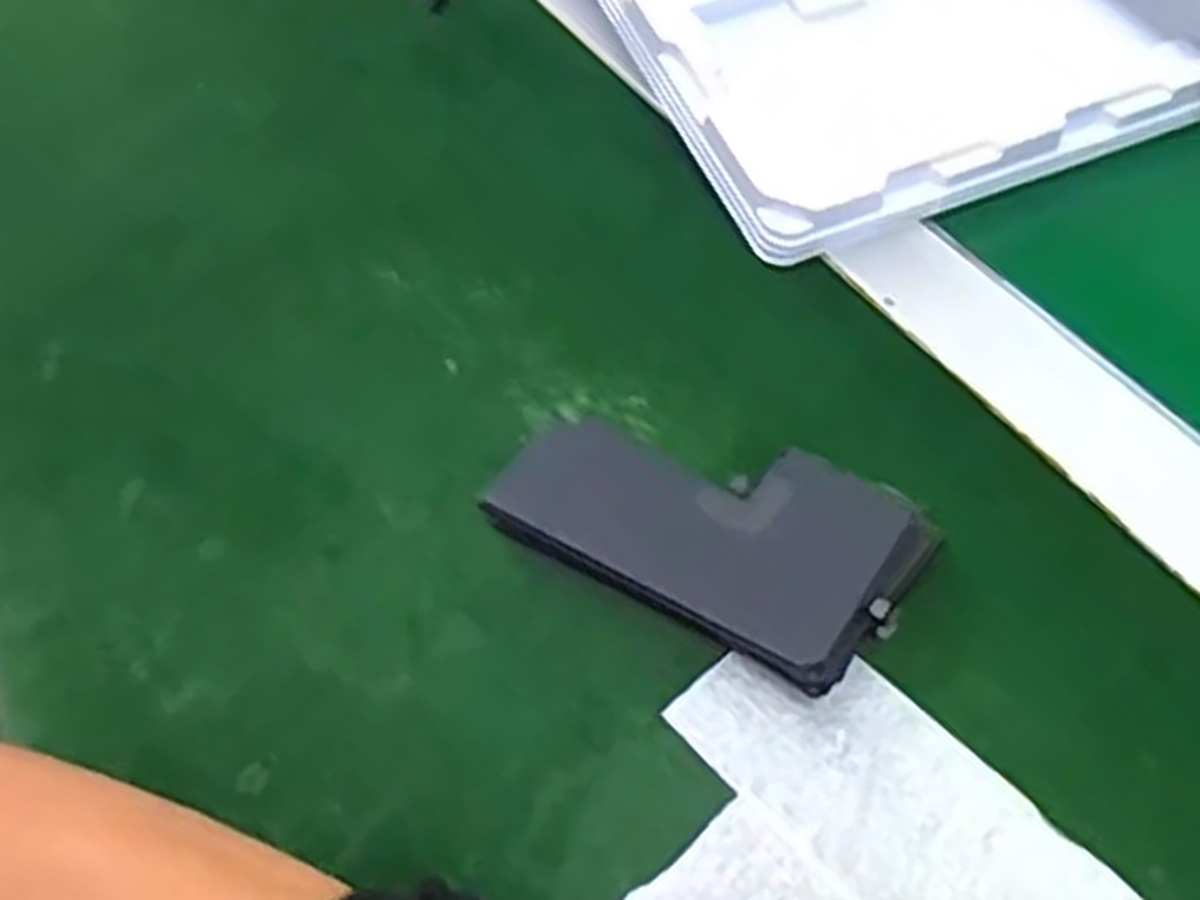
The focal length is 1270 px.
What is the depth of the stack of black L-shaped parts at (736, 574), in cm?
36.1
